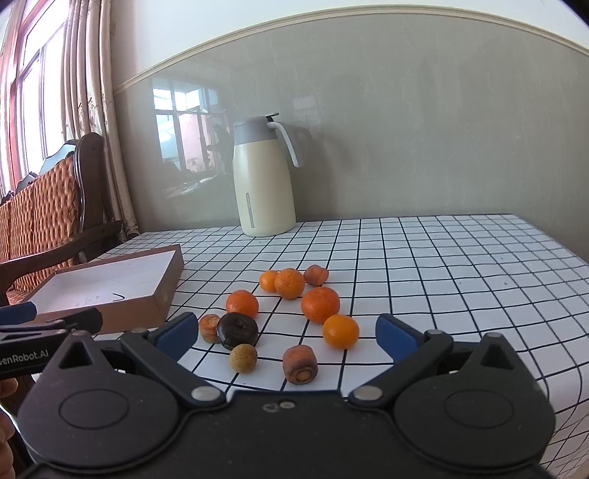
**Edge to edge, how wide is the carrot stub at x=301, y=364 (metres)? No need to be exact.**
approximately 0.03 metres

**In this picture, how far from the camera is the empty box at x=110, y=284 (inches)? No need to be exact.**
approximately 18 inches

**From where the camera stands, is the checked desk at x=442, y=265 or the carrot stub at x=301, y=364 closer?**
the carrot stub

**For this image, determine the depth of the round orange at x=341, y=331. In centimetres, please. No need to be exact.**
approximately 24 centimetres

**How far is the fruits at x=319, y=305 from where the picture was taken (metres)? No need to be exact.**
approximately 0.29 metres

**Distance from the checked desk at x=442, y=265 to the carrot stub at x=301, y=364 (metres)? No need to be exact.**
approximately 0.29 metres

